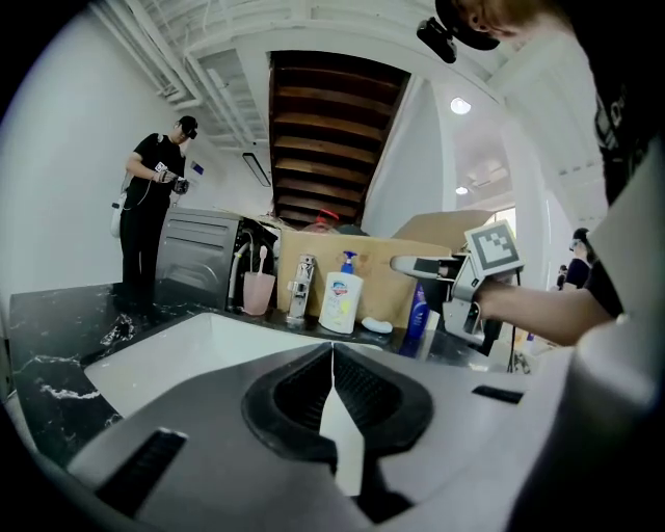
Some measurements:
(1) Need depth of the spot at <267, 130> from the camera. (Unit: cm) A rough figure will do. Number only.
Solution: 183
(2) Say which is more distant from the camera: the spot at <278, 315> or the spot at <196, 175>.
Solution: spot at <196, 175>
(3) Is the spot at <309, 256> nearer to the point the photo was taken from than the spot at <345, 367>?
Solution: No.
(4) Please report the distance between the lens and the spot at <220, 198>. (Unit: cm) A rough figure will do. Number only.
Solution: 257
(5) Please report the distance between the lens and the spot at <245, 292>. (Unit: cm) A rough figure will do. Number only.
Solution: 36
